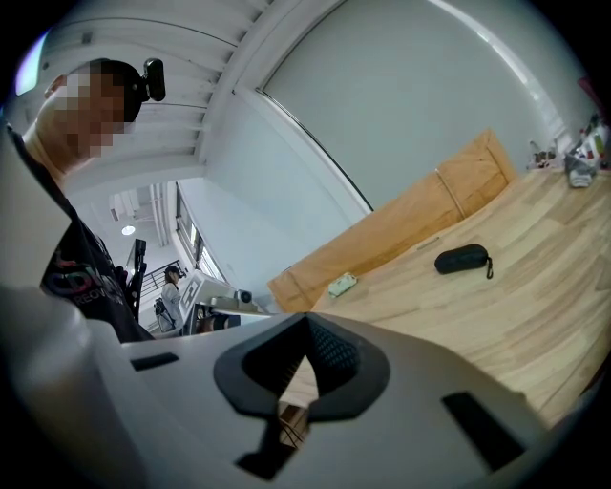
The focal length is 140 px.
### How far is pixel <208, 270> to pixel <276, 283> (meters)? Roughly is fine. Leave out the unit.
3.2

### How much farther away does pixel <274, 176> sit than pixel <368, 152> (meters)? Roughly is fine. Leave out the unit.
0.3

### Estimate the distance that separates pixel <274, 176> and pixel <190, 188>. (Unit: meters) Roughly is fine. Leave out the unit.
2.0

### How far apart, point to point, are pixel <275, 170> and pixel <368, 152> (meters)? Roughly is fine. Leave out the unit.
0.7

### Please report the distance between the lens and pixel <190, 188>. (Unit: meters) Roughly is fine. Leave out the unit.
2.0

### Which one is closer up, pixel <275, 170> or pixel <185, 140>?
pixel <275, 170>

